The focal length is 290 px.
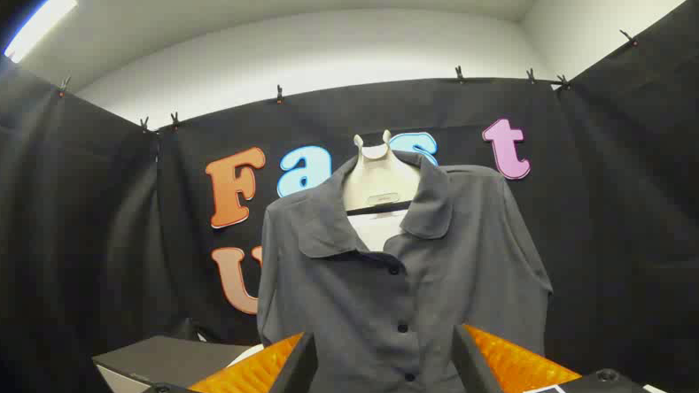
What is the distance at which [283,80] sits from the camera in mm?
1695

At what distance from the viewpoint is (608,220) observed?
844mm

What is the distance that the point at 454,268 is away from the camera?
38.7 cm

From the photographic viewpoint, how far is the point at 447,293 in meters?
0.375

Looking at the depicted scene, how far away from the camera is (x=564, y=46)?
1406mm

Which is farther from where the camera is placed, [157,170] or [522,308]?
[157,170]

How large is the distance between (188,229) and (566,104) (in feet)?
6.601

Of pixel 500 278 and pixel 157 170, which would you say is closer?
pixel 500 278

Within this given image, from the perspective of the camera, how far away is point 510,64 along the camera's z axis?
1.713 m

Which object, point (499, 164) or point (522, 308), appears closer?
point (522, 308)

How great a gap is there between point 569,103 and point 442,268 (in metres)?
1.425

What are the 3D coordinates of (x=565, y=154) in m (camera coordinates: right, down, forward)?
(1.003, -0.245, 1.045)

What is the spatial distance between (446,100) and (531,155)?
0.473 m

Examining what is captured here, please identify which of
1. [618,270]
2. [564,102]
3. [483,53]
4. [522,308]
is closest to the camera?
[522,308]

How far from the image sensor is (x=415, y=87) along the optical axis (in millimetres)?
1177

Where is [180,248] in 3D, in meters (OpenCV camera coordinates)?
(-0.775, 0.253, 1.104)

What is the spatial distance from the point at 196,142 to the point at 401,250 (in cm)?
118.6

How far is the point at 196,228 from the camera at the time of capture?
1.126 meters

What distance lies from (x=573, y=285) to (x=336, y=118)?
1335 mm

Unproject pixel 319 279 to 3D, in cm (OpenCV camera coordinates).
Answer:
(-4.7, 13.9, 40.5)

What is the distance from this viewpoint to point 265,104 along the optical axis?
1.213m

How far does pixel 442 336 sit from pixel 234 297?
3.272 ft

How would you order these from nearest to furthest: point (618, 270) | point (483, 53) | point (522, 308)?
point (522, 308) → point (618, 270) → point (483, 53)
